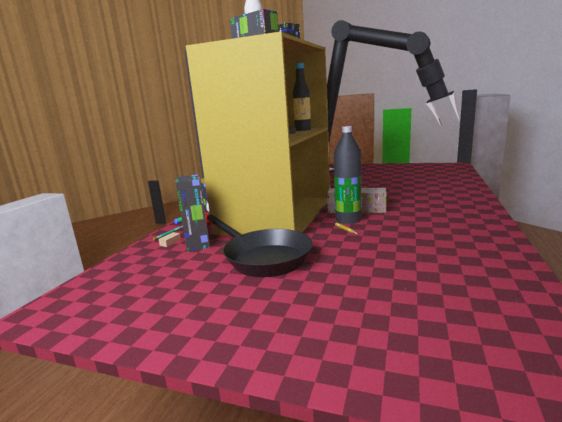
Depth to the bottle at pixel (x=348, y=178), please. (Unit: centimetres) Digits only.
114.7
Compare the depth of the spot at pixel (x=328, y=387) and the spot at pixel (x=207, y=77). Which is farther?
spot at pixel (x=207, y=77)
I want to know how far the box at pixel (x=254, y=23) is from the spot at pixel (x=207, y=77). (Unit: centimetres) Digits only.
20.2
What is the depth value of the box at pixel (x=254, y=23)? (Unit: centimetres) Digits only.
101.9
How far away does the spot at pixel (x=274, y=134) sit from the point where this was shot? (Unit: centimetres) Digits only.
100.6
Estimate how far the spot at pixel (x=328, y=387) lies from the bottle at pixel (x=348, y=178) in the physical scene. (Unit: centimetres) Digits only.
72.2
